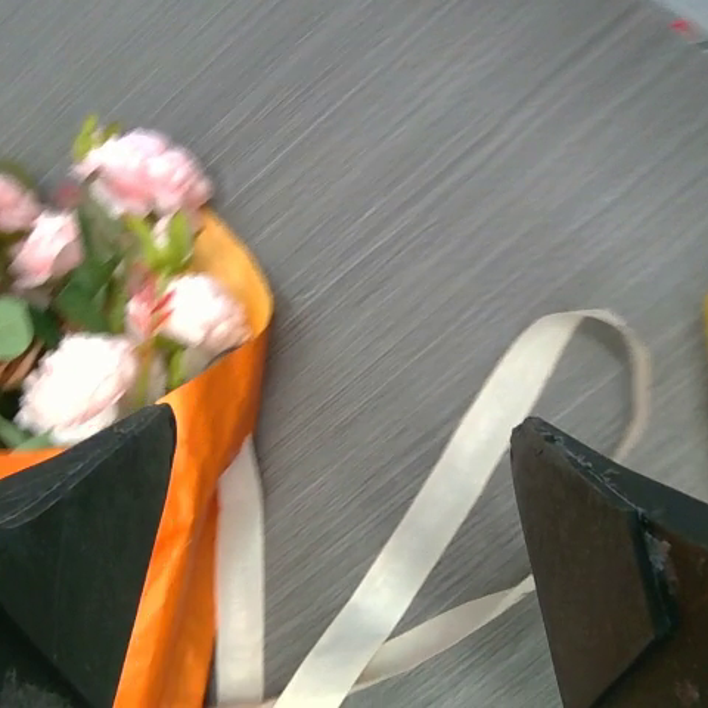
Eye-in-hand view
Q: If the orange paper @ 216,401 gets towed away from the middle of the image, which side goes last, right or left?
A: Right.
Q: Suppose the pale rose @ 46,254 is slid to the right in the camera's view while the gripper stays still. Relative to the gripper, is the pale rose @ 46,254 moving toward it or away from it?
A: Toward it.
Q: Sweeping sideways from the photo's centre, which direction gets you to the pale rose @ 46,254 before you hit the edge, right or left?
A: Left.
